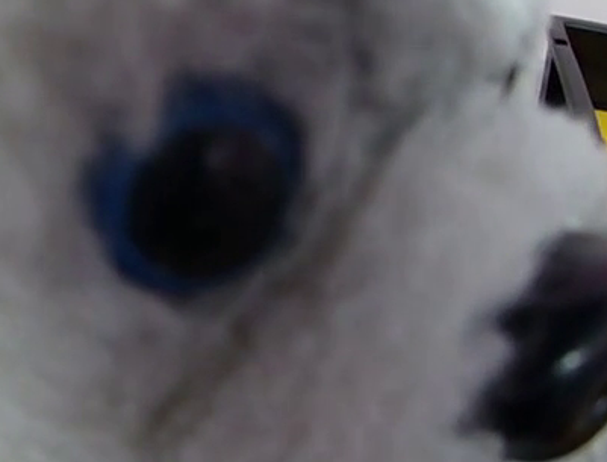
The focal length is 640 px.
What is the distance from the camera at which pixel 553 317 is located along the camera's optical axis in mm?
38

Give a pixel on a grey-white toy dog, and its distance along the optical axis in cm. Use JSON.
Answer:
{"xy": [136, 199], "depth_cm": 3.7}

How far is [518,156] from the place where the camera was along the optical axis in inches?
1.67

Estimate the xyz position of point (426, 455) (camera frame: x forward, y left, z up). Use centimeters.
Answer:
(4.0, -0.8, -1.5)

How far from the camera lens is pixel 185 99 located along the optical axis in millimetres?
36

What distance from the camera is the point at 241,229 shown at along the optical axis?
0.039m

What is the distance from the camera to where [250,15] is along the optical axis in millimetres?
35

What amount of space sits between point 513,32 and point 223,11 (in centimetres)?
2.2

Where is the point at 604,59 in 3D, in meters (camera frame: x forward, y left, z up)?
(0.298, -0.160, 0.089)

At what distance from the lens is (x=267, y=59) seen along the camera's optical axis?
0.120ft

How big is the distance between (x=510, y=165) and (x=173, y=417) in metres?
0.029

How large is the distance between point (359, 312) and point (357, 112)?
0.013m

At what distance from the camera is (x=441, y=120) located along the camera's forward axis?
4.2 cm

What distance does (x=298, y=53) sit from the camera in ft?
0.122
